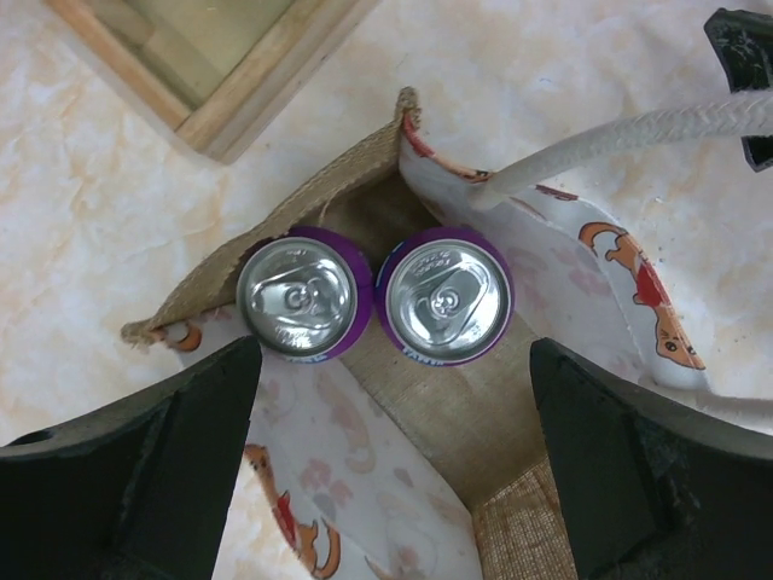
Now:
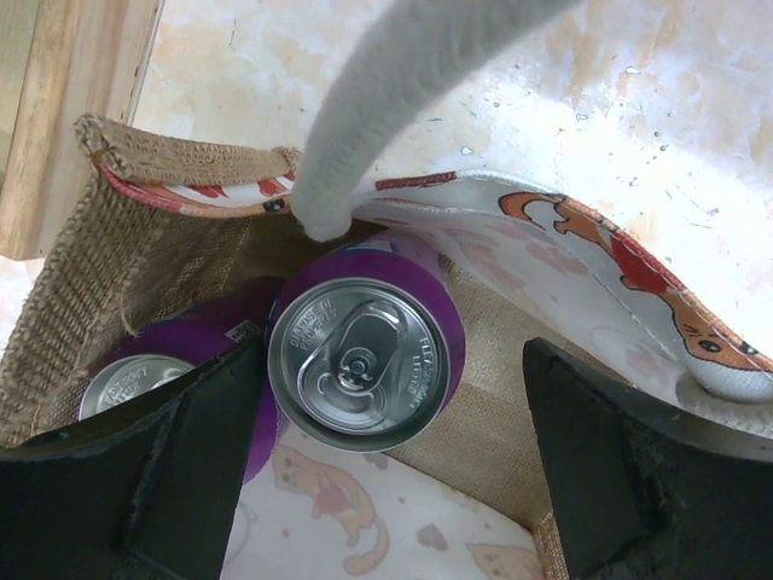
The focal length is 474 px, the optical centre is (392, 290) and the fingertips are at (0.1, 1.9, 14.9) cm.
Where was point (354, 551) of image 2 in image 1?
[353, 456]
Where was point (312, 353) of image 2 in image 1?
[421, 281]
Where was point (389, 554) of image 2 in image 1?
[374, 470]
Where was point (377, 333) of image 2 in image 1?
[468, 285]
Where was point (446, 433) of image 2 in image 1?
[434, 409]
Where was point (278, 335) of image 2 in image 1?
[407, 261]
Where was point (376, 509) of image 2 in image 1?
[369, 439]
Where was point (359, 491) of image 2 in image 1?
[360, 423]
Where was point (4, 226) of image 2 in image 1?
[197, 122]
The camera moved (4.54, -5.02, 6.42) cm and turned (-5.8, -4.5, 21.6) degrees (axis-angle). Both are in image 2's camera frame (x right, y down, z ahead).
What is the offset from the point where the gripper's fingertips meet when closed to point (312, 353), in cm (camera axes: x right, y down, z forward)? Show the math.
In image 1: (421, 281)
Lens distortion: small
Corrected for the turn = (421, 281) rotated by (5.8, 4.5, -21.6) degrees = (444, 216)
Shift in y = 216 - 353 = -137 px
Pixels from centre = 216 - 290 = -74 px
Depth = (focal length * move down - pixels from centre * move ahead) / shift = (474 * (-5.02) - (-74) * 6.42) / (-137) = (-2379.48 - (-475.08)) / (-137) = -1904.4 / (-137) = 13.9 cm
Right of the camera = (x - centre x) * depth / focal length = (312 - 392) * 13.9 / 474 = -2.3 cm
Down from the camera = (y - centre y) * depth / focal length = (353 - 290) * 13.9 / 474 = 1.8 cm
From the fingertips = (right, down, depth) - fingertips = (-2.3, 1.8, 13.9) - (0.1, 1.9, 14.9) = (-2.4, -0.1, -1.0) cm
Between the fingers? maybe
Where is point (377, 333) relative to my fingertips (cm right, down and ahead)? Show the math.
In image 1: (468, 285)
Lens distortion: small
Corrected for the turn = (468, 285) rotated by (5.8, 4.5, -21.6) degrees = (490, 202)
Shift in y = 202 - 333 = -131 px
Pixels from centre = 202 - 290 = -88 px
Depth = (focal length * move down - pixels from centre * move ahead) / shift = (474 * (-5.02) - (-88) * 6.42) / (-131) = (-2379.48 - (-564.96)) / (-131) = -1814.52 / (-131) = 13.9 cm
Right of the camera = (x - centre x) * depth / focal length = (377 - 392) * 13.9 / 474 = -0.4 cm
Down from the camera = (y - centre y) * depth / focal length = (333 - 290) * 13.9 / 474 = 1.3 cm
From the fingertips = (right, down, depth) - fingertips = (-0.4, 1.3, 13.9) - (0.1, 1.9, 14.9) = (-0.5, -0.6, -1.0) cm
Between the fingers? maybe
